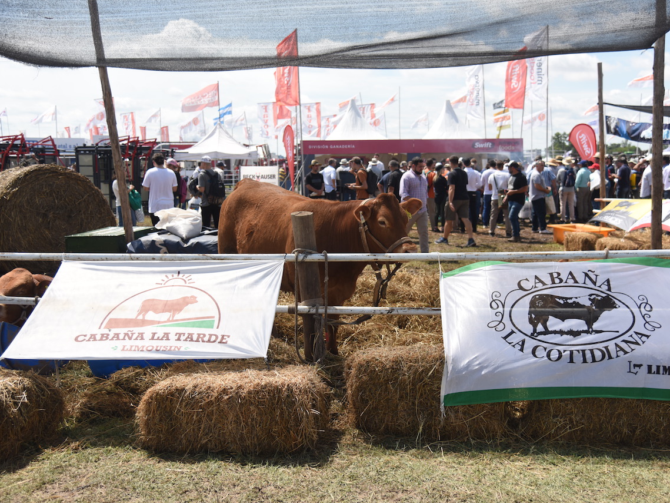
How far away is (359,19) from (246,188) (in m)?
2.83

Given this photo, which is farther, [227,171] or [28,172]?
[227,171]

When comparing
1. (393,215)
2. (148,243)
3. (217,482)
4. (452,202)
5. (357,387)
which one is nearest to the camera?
(217,482)

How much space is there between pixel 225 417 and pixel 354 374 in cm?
82

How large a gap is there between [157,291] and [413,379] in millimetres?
1789

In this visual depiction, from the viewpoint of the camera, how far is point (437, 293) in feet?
20.8

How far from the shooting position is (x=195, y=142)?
34435 millimetres

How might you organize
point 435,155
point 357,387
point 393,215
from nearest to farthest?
point 357,387 < point 393,215 < point 435,155

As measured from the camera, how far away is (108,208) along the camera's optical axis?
31.5 ft

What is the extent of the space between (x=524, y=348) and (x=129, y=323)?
248 centimetres

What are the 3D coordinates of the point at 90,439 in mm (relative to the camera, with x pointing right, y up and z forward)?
(-1501, -1153, 3530)

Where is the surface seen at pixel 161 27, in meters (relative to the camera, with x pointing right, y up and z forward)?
(-1.22, 1.57, 4.03)

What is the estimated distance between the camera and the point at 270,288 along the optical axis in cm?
384

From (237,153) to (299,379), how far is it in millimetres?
21504

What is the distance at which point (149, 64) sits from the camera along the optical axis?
14.3 ft

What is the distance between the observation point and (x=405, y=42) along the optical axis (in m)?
4.10

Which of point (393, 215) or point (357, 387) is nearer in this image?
point (357, 387)

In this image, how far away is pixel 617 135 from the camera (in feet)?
42.2

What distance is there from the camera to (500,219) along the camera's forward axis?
55.2 feet

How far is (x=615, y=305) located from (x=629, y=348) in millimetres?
311

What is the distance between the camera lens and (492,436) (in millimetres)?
3394

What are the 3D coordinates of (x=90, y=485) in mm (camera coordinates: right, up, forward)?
(-1270, -1211, 2987)

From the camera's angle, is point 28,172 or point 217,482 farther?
point 28,172
